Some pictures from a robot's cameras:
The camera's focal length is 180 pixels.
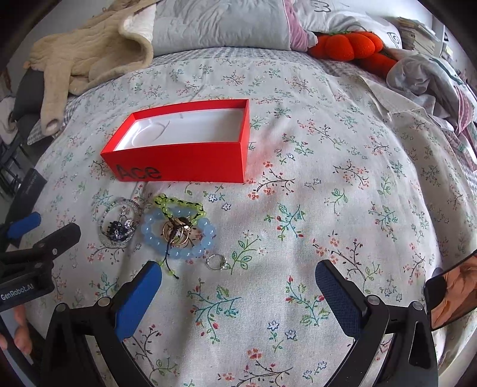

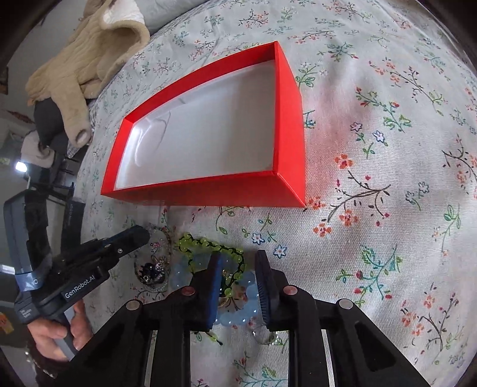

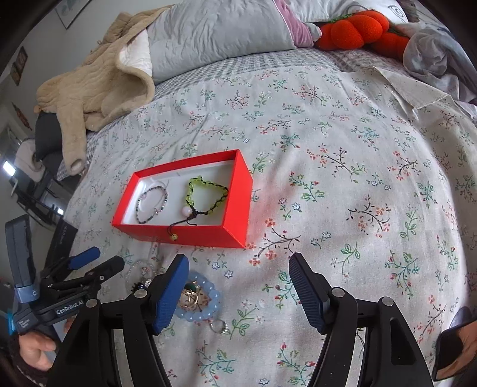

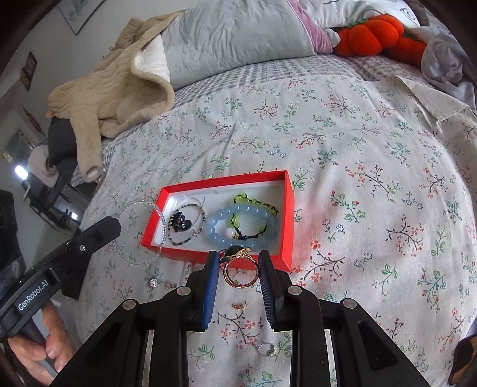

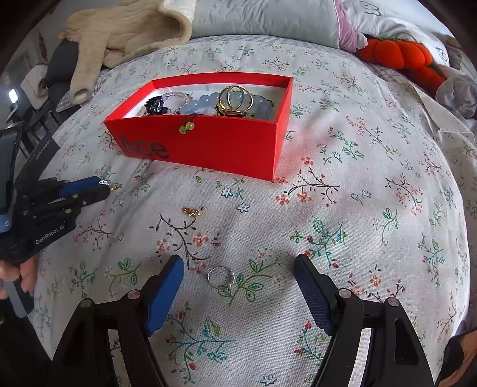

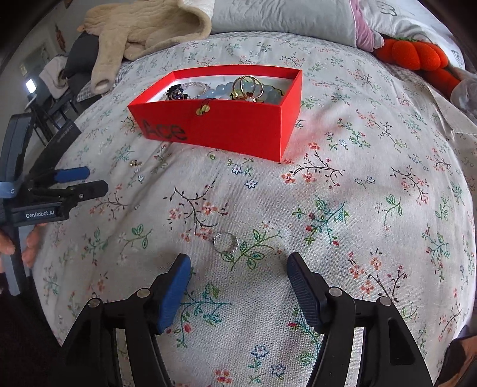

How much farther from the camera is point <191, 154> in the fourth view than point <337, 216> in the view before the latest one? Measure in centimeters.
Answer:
25.5 centimetres
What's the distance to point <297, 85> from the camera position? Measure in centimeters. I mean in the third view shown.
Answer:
31.4 centimetres
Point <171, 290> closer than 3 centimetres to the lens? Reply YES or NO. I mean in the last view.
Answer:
NO
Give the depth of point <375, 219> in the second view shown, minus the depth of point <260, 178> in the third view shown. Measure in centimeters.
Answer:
-14.9 centimetres
